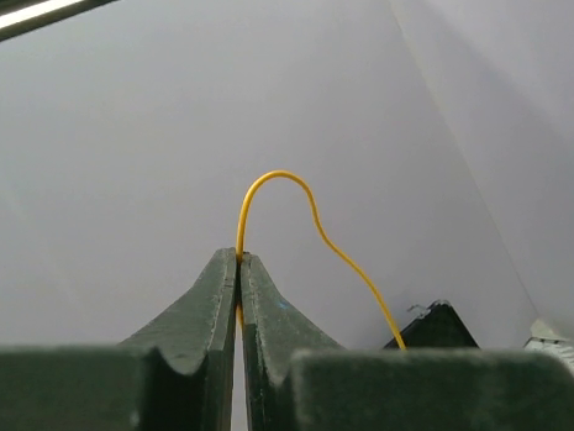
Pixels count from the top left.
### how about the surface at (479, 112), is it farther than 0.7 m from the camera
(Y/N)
Y

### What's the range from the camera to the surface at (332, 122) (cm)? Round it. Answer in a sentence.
The surface at (332, 122) is at a depth of 91 cm.

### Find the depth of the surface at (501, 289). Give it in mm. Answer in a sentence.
The camera is separated from the surface at (501, 289) by 1093 mm.

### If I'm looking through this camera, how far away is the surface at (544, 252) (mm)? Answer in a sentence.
The surface at (544, 252) is at a depth of 1034 mm.

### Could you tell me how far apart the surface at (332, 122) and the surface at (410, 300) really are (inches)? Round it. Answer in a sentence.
From the surface at (332, 122) to the surface at (410, 300) it is 15 in.

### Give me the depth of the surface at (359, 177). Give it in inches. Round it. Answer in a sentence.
Along the camera's viewing axis, the surface at (359, 177) is 37 in out.

